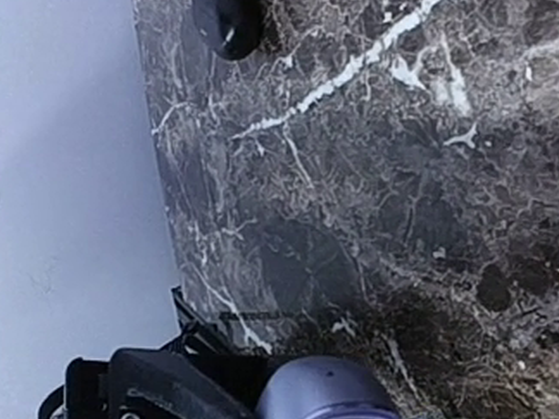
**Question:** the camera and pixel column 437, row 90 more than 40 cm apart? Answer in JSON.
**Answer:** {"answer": false}

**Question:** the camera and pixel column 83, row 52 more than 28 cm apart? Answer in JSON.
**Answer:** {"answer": true}

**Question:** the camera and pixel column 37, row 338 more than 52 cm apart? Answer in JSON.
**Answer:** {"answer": true}

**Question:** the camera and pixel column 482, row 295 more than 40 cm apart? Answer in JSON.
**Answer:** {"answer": false}

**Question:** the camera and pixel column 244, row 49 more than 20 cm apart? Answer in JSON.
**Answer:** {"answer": true}

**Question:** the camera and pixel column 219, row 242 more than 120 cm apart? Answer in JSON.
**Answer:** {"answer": false}

